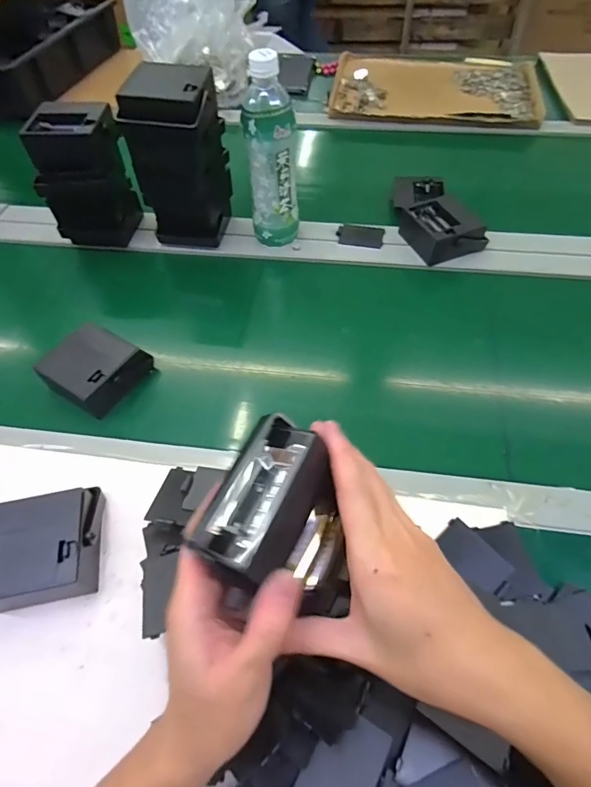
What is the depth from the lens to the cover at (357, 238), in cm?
63.4
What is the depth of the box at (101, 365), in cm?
49.0
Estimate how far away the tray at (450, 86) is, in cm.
86.4
